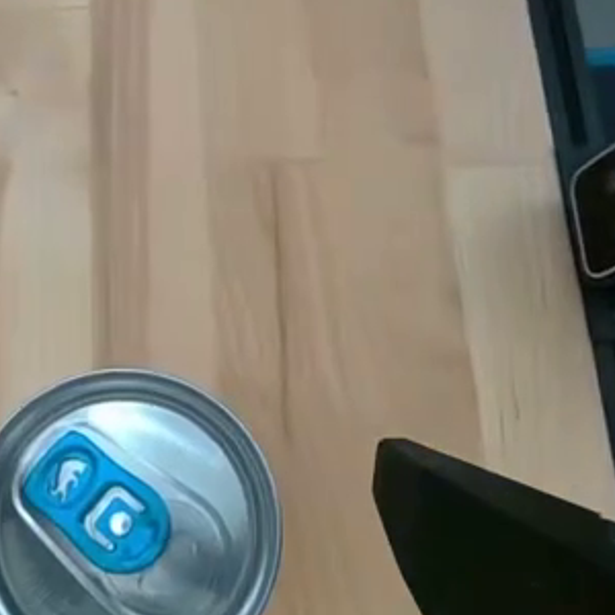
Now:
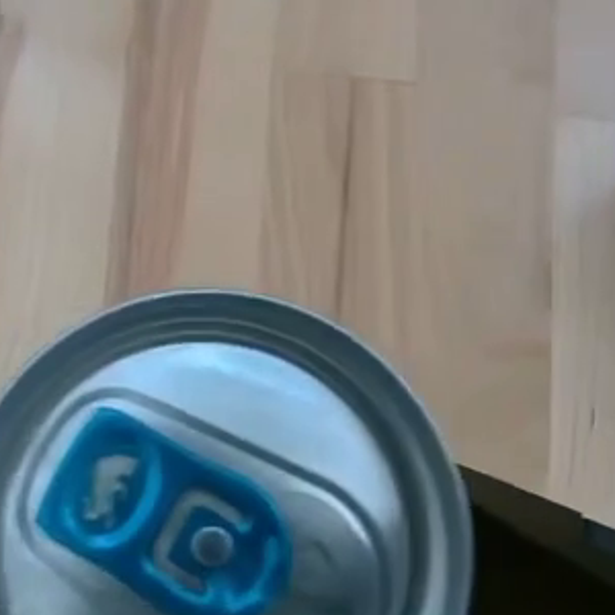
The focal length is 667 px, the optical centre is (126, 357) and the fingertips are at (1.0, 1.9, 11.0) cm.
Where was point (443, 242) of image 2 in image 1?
[364, 281]
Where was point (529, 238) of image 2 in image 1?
[436, 268]
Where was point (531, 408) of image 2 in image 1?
[460, 404]
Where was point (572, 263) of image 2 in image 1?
[476, 282]
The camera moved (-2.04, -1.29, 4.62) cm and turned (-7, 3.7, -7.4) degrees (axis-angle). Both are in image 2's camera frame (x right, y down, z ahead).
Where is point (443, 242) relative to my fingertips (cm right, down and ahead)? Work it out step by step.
Match in image 1: (364, 281)
Lens distortion: small
Corrected for the turn = (364, 281) rotated by (7, -3.7, 7.4) degrees = (333, 228)
Disparity in x = 333 - 443 = -110 px
Pixels from centre = 333 - 126 = 207 px
Depth = (focal length * move right - pixels from centre * move ahead) / disparity = (667 * (-2.04) - 207 * 4.62) / (-110) = (-1360.68 - 956.34) / (-110) = -2317.02 / (-110) = 21.1 cm
Right of the camera = (x - centre x) * depth / focal length = (443 - 126) * 21.1 / 667 = 10.0 cm
Down from the camera = (y - centre y) * depth / focal length = (242 - 357) * 21.1 / 667 = -3.6 cm
From the fingertips = (right, down, depth) - fingertips = (10.0, -3.6, 21.1) - (1.0, 1.9, 11.0) = (9.0, -5.5, 10.1) cm
Would the fingertips close on that exact spot? no
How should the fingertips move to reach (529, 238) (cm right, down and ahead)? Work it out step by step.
Match in image 1: (436, 268)
Lens distortion: small
Corrected for the turn = (436, 268) rotated by (7, -3.7, 7.4) degrees = (405, 225)
Disparity in x = 405 - 529 = -124 px
Pixels from centre = 405 - 126 = 279 px
Depth = (focal length * move right - pixels from centre * move ahead) / disparity = (667 * (-2.04) - 279 * 4.62) / (-124) = (-1360.68 - 1288.98) / (-124) = -2649.66 / (-124) = 21.4 cm
Right of the camera ≈ 13.1 cm
Down from the camera ≈ -3.9 cm
From the fingertips = (right, down, depth) - fingertips = (13.1, -3.9, 21.4) - (1.0, 1.9, 11.0) = (12.1, -5.8, 10.4) cm
Would the fingertips close on that exact spot? no
